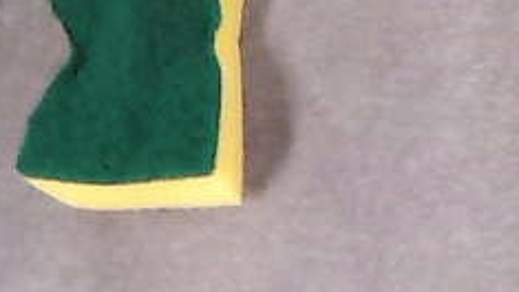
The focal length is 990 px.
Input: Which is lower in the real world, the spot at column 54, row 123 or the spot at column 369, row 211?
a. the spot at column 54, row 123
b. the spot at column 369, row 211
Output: b. the spot at column 369, row 211
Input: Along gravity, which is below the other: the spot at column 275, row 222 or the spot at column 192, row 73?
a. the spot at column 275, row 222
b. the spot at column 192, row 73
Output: a. the spot at column 275, row 222
